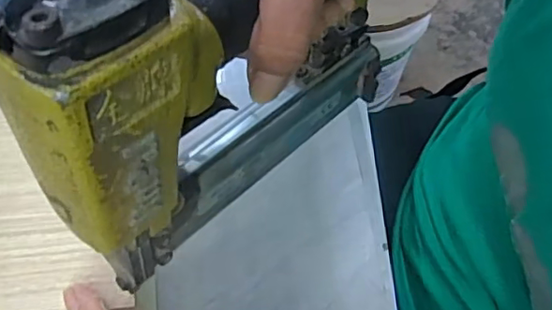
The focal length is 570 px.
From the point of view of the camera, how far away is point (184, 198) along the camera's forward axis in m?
0.232

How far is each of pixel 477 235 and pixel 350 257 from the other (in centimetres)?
7.4

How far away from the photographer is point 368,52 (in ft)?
1.000

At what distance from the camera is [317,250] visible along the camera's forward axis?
1.189 feet

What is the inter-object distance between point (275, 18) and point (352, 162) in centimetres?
21.9

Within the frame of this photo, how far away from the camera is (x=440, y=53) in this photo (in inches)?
55.17

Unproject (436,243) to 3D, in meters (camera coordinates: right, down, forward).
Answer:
(0.102, 0.056, 0.386)

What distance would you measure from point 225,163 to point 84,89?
0.119 metres

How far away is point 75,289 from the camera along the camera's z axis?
9.63 inches

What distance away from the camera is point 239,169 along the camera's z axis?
25.7cm

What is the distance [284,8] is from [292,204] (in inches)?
8.19

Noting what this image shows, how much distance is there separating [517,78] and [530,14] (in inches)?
1.12

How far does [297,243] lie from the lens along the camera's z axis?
0.363m

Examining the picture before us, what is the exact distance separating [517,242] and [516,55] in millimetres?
84

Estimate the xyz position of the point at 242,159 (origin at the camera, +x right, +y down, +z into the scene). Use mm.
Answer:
(-16, 1, 256)

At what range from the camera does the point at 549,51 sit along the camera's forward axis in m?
0.240

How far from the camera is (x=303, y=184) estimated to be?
38.2 cm

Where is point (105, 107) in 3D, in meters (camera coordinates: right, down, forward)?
(-0.045, -0.013, 0.145)
